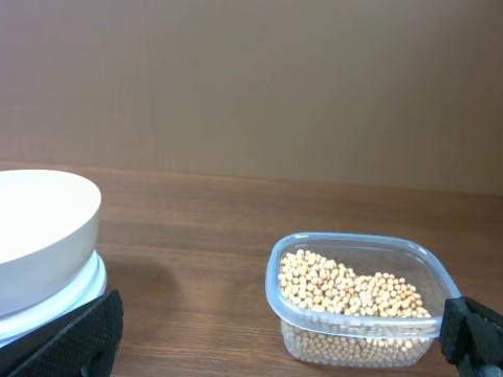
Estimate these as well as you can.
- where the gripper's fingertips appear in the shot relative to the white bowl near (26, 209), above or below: below
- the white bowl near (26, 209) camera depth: 349 mm
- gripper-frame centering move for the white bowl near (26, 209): 273 mm to the left, 95 mm down
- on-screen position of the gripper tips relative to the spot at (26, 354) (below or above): above
